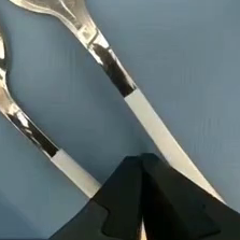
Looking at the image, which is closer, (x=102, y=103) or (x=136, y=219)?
(x=136, y=219)

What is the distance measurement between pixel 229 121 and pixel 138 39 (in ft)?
0.123

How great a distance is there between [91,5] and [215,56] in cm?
3.9

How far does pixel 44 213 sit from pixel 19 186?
0.012m

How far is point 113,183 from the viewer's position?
84 millimetres

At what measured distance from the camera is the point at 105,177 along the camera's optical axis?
0.107 m

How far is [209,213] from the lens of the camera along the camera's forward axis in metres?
0.068

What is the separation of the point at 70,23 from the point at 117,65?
1.7 cm

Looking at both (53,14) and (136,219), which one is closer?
(136,219)

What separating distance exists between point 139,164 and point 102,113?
18 millimetres

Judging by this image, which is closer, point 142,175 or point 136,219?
point 136,219

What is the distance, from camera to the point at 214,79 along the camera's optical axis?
0.103 m

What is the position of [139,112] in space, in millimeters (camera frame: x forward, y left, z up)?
(100, -5, 2)

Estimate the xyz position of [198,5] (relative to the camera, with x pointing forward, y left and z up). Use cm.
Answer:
(9.7, -2.2, 3.2)

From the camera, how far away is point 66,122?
10.1 centimetres

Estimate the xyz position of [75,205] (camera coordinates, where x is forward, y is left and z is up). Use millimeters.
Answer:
(111, 14, -27)

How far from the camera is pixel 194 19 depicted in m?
0.098

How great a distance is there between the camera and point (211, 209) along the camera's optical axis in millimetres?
71

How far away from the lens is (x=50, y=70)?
9.8 centimetres

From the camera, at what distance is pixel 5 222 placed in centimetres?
10.8
